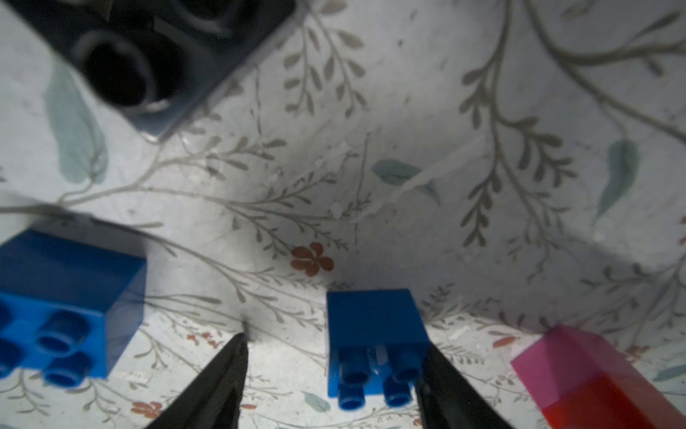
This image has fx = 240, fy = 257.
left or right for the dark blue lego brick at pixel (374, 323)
That's right.
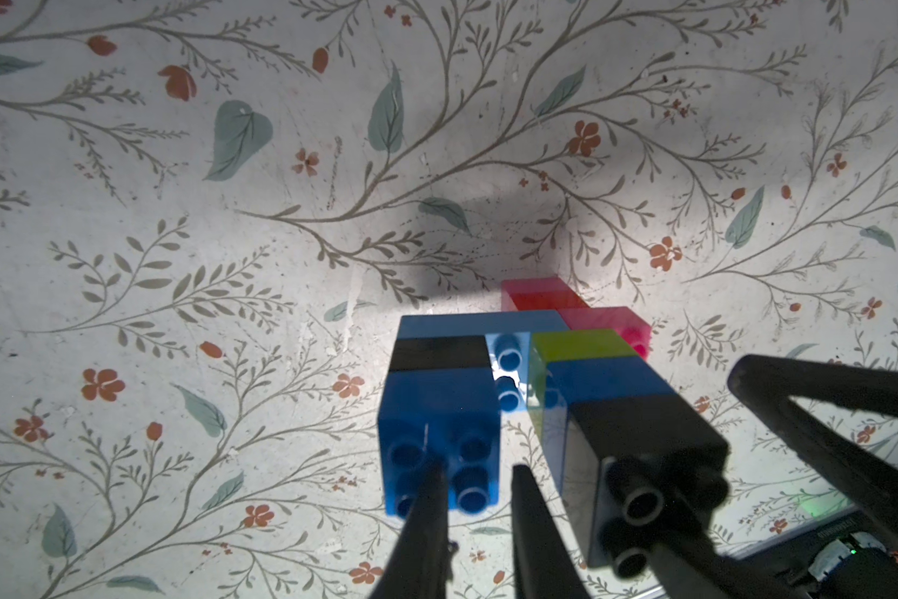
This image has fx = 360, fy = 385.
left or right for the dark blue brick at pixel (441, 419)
That's left.
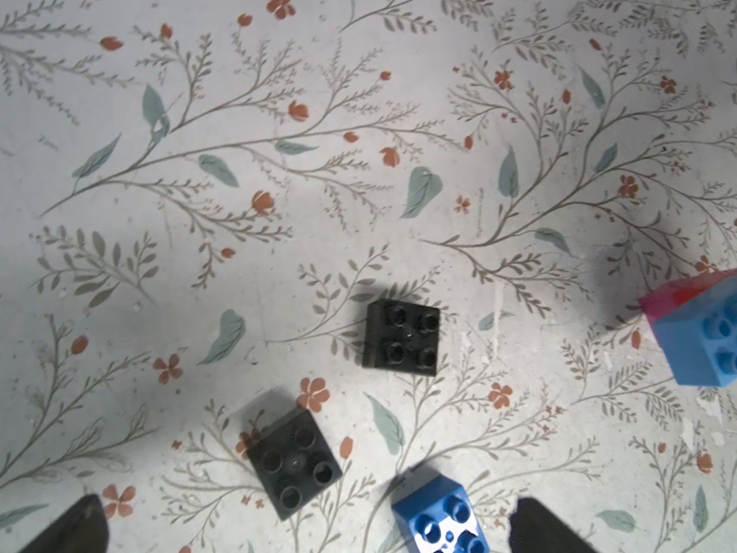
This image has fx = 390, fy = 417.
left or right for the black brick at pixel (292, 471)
That's left.
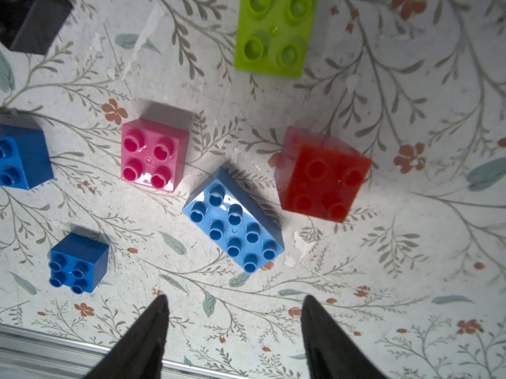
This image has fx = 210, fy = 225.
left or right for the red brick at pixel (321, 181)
That's right.
